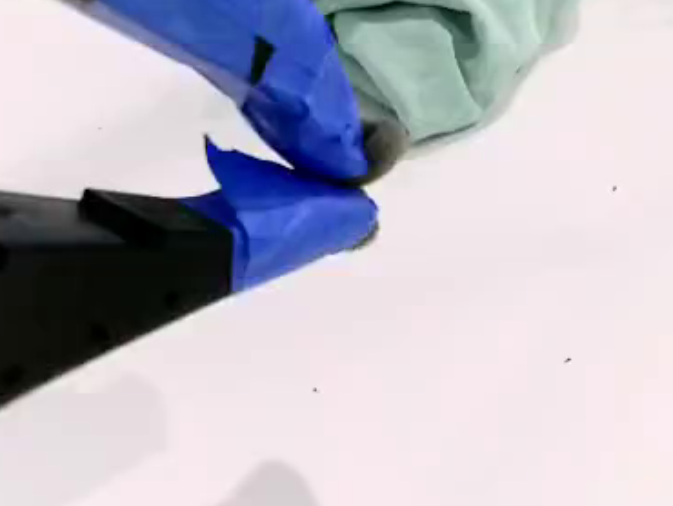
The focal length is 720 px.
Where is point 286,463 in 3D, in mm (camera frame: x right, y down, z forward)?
(-9, 41, 144)

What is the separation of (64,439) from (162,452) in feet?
0.070

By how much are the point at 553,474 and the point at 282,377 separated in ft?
0.197

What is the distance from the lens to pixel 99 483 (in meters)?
0.146

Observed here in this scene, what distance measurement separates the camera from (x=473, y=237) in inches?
7.18

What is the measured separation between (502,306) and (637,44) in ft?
0.431

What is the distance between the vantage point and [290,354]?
0.163 meters

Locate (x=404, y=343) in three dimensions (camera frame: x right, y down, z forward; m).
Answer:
(0.016, 0.020, 0.162)

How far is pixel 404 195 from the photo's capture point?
19.7 cm

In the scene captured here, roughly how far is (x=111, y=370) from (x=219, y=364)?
0.078 ft

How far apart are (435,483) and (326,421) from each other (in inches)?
1.03

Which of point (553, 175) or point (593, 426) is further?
point (553, 175)

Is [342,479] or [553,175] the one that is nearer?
[342,479]

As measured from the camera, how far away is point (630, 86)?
8.74 inches

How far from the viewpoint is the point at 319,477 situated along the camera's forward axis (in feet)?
0.463

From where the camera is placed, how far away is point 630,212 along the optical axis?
182 mm

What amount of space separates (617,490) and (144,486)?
91mm

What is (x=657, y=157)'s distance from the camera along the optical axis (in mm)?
196

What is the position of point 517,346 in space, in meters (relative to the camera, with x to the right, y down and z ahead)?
(0.040, 0.021, 0.157)

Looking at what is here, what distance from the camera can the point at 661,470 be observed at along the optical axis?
13.3 cm

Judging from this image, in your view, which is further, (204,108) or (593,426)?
(204,108)
